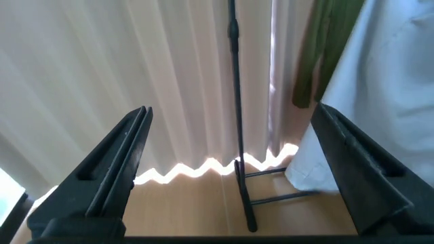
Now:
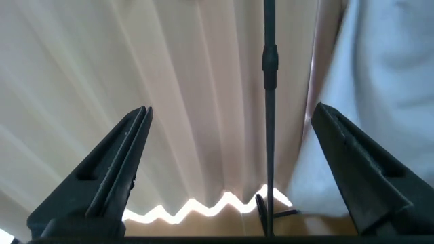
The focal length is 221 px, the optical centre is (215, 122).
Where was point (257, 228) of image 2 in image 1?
[234, 188]
